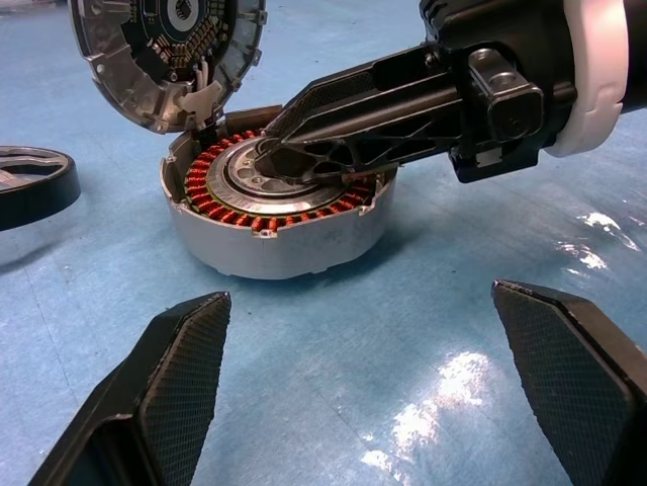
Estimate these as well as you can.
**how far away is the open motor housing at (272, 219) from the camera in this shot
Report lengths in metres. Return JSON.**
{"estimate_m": 0.147}

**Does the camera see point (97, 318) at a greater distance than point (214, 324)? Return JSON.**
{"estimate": true}

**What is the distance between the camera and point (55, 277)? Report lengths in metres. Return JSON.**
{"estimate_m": 0.165}

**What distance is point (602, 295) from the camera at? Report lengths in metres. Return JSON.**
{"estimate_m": 0.163}

